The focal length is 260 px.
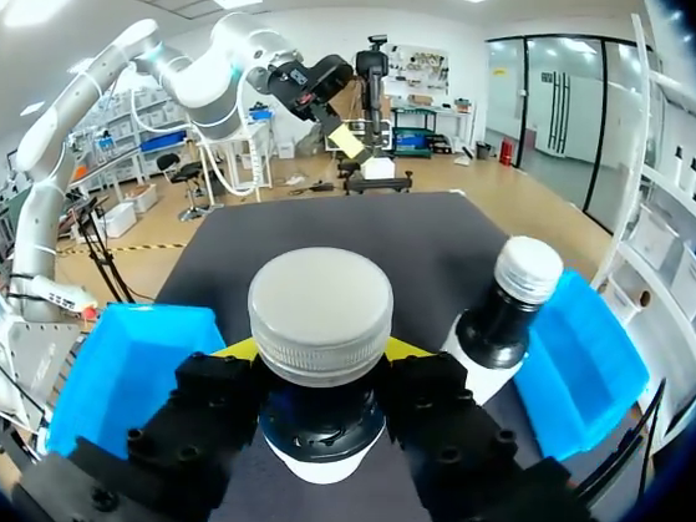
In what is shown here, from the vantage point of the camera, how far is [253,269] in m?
0.418

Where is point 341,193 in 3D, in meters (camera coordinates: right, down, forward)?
(-0.059, -0.664, 2.547)

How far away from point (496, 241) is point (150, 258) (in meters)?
2.195

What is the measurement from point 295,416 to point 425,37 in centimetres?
481.0

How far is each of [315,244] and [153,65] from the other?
596mm

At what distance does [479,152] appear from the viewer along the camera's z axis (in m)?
3.633

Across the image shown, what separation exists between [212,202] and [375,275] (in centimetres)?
235.7

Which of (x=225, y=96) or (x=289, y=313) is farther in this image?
(x=225, y=96)

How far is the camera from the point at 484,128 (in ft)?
13.059

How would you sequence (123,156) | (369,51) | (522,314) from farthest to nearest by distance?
(123,156) > (369,51) > (522,314)

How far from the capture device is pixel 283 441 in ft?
0.293

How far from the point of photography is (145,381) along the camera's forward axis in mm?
226

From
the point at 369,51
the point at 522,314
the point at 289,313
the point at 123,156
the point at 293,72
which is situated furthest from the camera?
the point at 123,156

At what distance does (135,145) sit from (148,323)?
4749mm

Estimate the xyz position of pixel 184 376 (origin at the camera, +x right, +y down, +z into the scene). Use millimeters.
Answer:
(-53, 40, 69)

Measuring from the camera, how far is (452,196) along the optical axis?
670 mm

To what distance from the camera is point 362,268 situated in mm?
87

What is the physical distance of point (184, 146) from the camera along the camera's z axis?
10.210ft

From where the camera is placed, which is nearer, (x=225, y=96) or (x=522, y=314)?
(x=522, y=314)

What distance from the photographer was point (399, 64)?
3.247 m

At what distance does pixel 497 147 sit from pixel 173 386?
5.057 m

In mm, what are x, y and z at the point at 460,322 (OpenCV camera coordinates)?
(79, 44, 170)

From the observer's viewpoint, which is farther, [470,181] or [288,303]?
[470,181]
